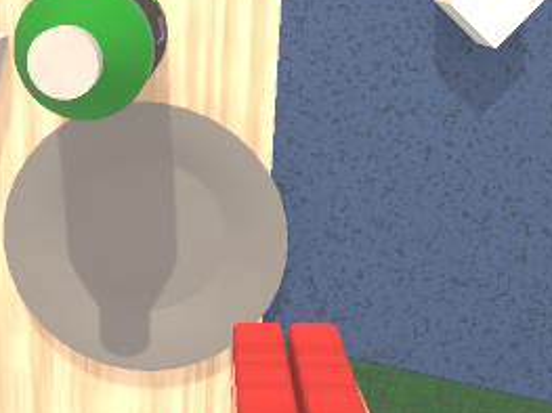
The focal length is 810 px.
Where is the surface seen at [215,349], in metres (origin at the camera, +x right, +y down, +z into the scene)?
(-0.040, 0.093, 0.524)

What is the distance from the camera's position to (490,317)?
546 mm

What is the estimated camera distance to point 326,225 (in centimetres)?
52.1

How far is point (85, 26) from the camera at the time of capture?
0.34 m

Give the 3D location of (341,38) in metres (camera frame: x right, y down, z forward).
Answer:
(0.038, -0.100, 0.487)

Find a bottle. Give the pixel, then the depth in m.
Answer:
[80, 55], 0.329 m

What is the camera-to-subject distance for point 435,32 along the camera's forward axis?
0.49m

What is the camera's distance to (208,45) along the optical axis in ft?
1.58

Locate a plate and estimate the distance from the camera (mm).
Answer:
(145,235), 511 mm

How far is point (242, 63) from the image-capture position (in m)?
0.49

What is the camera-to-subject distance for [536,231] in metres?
0.53

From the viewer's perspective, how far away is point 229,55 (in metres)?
0.48
